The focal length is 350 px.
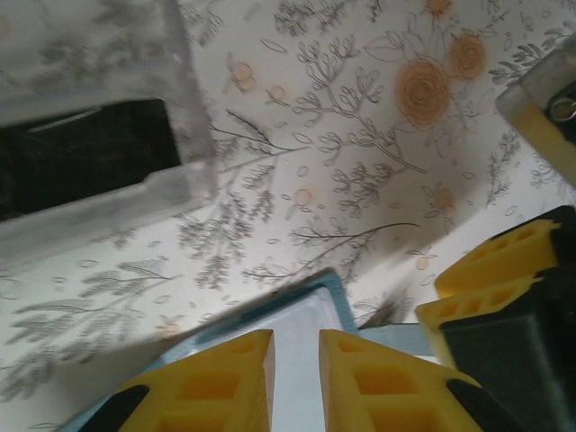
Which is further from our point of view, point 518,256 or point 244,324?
point 244,324

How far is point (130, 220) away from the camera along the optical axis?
0.16 m

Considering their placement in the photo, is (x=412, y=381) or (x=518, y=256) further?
(x=518, y=256)

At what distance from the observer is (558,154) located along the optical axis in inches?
3.75

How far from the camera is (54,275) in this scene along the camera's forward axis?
0.15m

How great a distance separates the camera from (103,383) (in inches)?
6.44

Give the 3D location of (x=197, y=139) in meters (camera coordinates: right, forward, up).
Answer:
(-0.045, 0.167, 0.037)

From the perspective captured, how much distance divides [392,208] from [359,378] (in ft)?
0.49

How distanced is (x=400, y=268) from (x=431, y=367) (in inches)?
5.89

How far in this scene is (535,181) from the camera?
0.799 ft

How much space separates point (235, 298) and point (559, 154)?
146 millimetres

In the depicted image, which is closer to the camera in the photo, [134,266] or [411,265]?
[134,266]

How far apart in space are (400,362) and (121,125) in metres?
0.15

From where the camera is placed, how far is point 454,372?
0.218 feet

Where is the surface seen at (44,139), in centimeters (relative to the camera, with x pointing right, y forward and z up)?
(-10.4, 14.7, 3.3)

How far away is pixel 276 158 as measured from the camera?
7.14 inches

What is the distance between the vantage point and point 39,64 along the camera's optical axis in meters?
0.14
